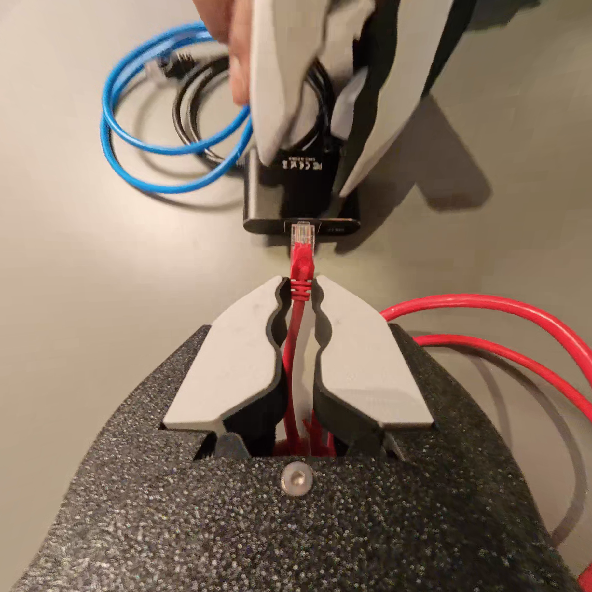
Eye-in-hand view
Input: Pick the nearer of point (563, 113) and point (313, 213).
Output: Point (313, 213).
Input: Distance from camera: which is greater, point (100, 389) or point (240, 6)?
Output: Point (100, 389).
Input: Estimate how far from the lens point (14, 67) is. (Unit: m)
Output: Around 0.244 meters.
